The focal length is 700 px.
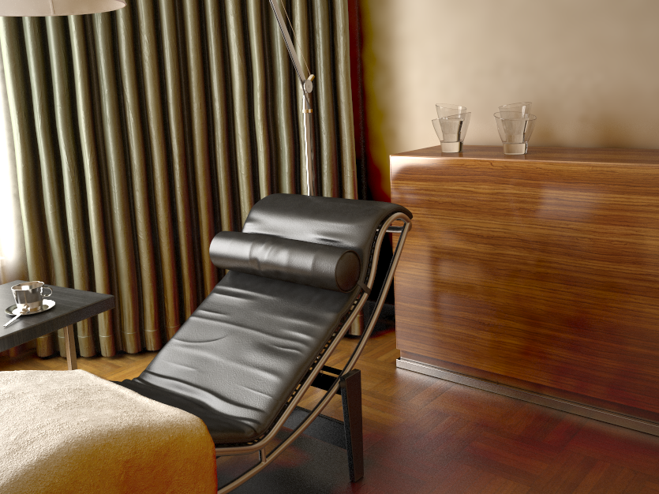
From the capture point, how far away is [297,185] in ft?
10.6

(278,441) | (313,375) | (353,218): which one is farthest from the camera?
(278,441)

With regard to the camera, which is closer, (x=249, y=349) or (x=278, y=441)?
(x=249, y=349)

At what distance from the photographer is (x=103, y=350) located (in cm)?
319

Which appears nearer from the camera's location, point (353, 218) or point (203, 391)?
point (203, 391)

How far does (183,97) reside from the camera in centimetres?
312

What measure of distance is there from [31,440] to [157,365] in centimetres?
77

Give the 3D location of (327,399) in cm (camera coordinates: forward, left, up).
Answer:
(206, 1, -44)

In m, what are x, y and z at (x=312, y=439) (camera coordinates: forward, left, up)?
(2.43, 0.06, -0.65)

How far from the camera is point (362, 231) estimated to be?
2.17m

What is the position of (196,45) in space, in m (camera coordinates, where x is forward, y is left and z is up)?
(3.01, 0.59, 0.89)

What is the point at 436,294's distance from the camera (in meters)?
2.76

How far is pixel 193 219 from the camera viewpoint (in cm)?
327

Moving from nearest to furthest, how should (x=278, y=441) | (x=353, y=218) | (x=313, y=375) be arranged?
(x=313, y=375) < (x=353, y=218) < (x=278, y=441)

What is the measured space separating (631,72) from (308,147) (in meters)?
1.23

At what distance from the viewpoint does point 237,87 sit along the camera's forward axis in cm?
307

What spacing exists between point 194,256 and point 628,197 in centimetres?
193

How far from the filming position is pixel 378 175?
3355mm

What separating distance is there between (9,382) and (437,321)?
159cm

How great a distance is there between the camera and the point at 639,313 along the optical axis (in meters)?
2.27

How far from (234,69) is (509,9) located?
1.20m

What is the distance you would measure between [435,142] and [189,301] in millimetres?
1348

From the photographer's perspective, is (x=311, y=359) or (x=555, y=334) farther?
(x=555, y=334)
